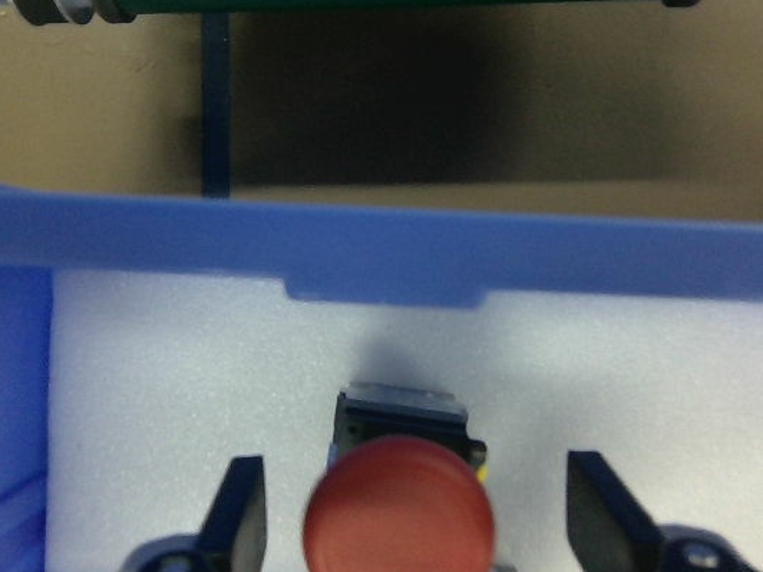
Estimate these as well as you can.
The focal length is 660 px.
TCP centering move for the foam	Left by 0.07m, then up by 0.01m.
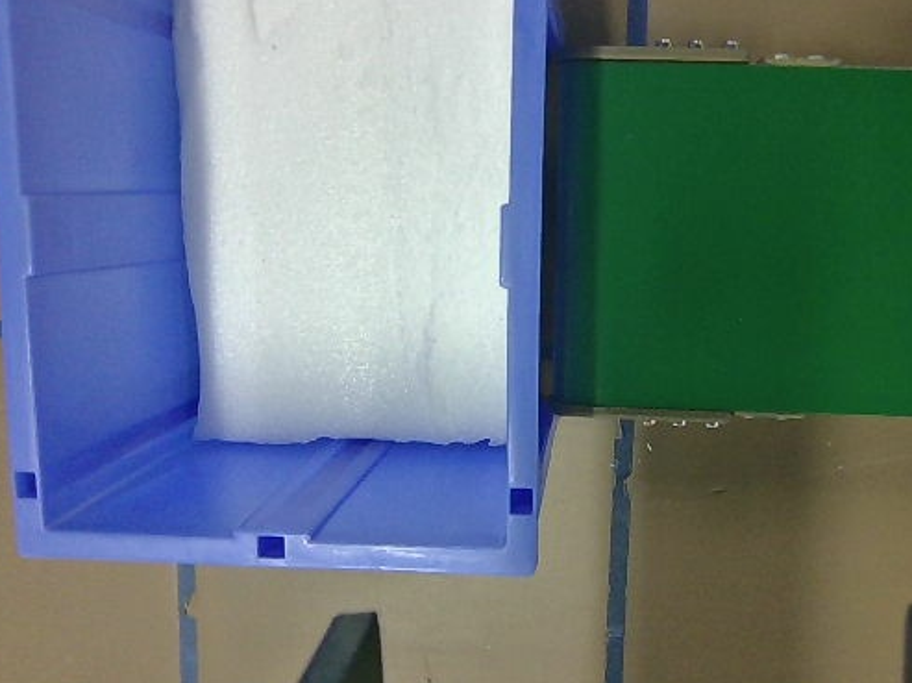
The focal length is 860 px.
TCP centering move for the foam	Left by 0.12m, then up by 0.17m.
